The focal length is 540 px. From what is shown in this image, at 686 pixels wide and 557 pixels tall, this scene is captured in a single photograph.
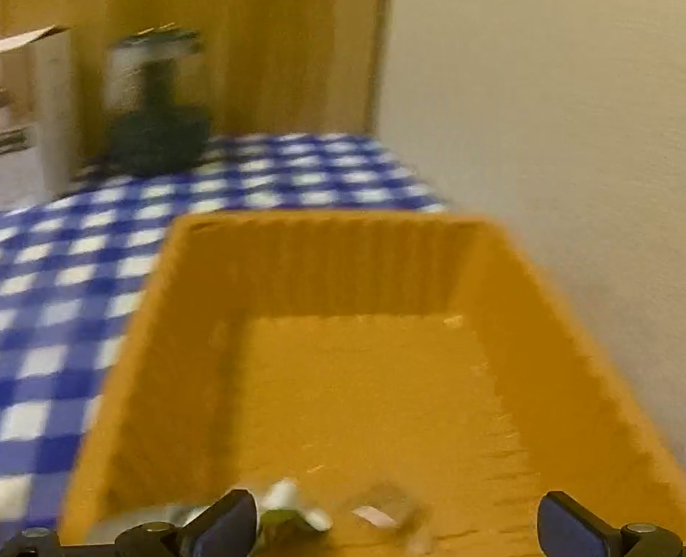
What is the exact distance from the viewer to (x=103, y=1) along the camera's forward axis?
0.575 m

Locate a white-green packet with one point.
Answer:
(288,510)

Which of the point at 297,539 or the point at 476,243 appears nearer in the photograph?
the point at 297,539

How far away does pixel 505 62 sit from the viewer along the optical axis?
42.2 cm

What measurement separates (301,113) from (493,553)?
0.638 m

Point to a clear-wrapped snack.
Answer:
[383,514]

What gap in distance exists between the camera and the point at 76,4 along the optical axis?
1.851 ft

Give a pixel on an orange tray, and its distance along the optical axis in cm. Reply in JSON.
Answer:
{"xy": [328, 274], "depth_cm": 35.1}

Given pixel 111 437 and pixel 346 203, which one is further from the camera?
pixel 346 203

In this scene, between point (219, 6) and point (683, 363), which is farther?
point (219, 6)

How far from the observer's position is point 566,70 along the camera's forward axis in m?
0.347

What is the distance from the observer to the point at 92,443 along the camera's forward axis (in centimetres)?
17.3

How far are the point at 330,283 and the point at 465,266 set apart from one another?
89 mm

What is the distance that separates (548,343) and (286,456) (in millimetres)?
142

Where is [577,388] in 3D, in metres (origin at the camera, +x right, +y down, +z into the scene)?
(0.106, 0.048, 0.226)

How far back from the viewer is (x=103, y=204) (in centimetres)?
53.1

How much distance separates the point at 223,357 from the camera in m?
0.315

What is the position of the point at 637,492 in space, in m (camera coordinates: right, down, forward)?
(0.111, 0.078, 0.173)

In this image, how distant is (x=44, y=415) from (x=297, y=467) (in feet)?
0.498

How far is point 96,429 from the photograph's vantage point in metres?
0.179
